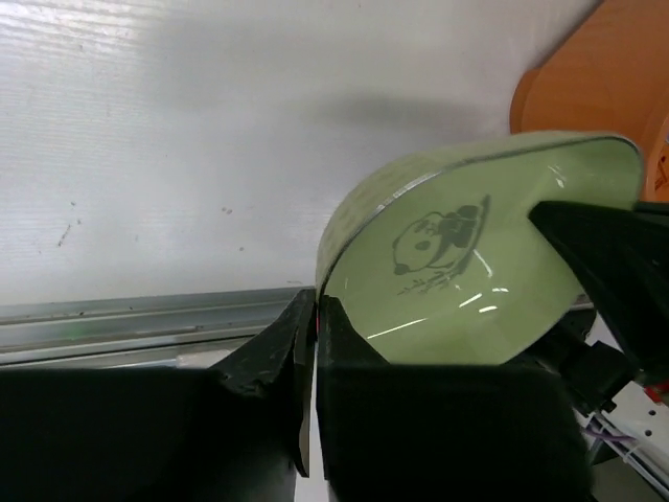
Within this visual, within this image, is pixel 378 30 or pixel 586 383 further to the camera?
pixel 586 383

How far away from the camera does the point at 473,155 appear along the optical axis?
0.15 metres

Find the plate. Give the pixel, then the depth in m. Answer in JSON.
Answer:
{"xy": [470, 263], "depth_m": 0.212}

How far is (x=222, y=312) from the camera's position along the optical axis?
409mm

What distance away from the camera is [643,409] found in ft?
1.49

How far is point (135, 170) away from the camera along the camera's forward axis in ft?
1.05

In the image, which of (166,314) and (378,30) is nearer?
(378,30)

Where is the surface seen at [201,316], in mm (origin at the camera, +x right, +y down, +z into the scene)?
(-131, 61, 404)

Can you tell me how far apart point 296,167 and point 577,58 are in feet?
0.85

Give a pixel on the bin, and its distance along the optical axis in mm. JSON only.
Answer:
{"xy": [585, 73], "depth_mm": 333}

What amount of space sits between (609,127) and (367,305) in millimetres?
254

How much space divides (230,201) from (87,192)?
0.361 ft

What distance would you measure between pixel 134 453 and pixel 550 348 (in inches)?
24.66

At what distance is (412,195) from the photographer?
0.559 feet

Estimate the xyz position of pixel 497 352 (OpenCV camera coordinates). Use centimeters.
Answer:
(8.8, 5.3, 22.0)

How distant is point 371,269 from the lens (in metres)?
0.18

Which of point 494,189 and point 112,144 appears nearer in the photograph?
point 494,189

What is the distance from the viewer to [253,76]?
1.052 feet

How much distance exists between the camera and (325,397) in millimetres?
32
